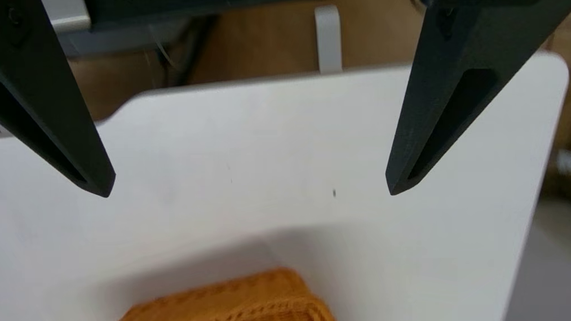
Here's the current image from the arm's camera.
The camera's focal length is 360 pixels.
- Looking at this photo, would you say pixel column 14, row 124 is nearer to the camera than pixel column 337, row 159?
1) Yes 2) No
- 1
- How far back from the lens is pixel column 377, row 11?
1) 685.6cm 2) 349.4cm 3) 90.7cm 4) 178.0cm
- 3
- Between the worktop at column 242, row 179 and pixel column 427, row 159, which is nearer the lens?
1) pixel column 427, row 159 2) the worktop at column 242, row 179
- 1
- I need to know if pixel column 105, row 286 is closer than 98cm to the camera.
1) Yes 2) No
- 1
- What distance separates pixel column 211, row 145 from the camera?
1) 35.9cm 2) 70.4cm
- 1
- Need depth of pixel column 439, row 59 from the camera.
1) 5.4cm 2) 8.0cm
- 2
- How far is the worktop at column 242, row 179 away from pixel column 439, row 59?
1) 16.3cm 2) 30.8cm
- 2
